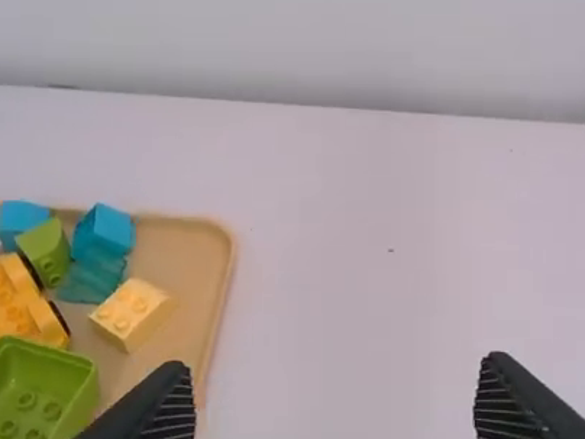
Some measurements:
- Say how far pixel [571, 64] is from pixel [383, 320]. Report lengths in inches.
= 12.9
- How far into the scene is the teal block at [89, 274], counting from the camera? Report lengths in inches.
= 15.9
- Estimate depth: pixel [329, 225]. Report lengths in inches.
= 17.8
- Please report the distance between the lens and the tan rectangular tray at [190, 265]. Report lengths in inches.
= 16.7
